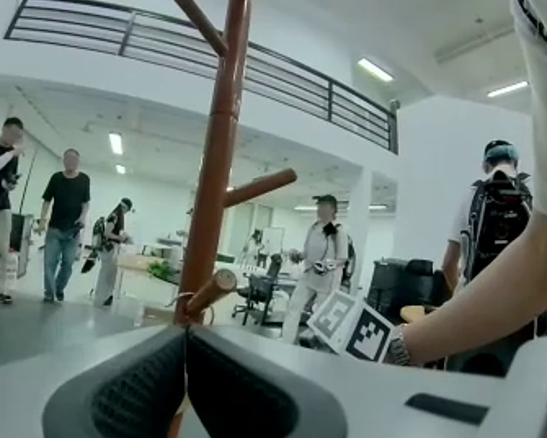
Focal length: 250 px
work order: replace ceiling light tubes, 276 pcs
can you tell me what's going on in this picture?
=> a gripper is up close to a brown branching pole in a big white indoor space, with several people standing around, a forearm reaching in from the right and an upper level behind a dark railing.
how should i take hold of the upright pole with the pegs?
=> grip the main shaft, clear of the pegs
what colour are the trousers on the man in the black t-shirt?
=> blue
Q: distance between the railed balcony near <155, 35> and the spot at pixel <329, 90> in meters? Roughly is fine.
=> 2.7 m.
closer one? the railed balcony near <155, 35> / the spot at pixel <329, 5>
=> The railed balcony near <155, 35>.
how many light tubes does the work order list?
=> 276 pcs
